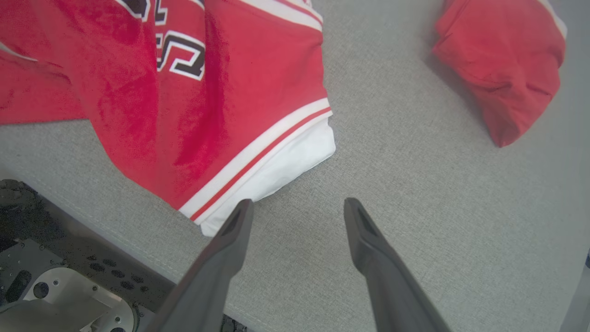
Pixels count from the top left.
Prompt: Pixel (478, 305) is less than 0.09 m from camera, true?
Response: no

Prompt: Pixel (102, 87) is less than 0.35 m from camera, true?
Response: yes

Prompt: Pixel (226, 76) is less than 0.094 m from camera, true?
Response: no

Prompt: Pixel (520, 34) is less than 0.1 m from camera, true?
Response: no

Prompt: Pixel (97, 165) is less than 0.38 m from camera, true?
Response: yes

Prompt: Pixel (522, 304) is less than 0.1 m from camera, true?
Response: no

